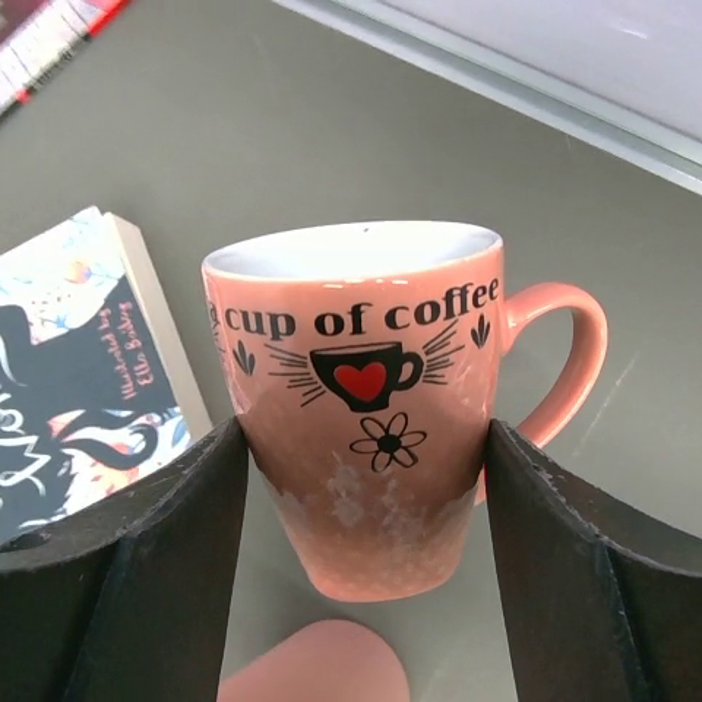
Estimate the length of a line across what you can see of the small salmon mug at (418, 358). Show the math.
True size ≈ 8.8 cm
Edge pixels: (381, 223), (466, 531)
Size in pixels = √((466 - 381)² + (531 - 223)²) = 320 px
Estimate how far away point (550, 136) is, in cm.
25.0
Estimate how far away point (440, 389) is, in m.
0.116
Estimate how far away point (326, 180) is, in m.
0.268
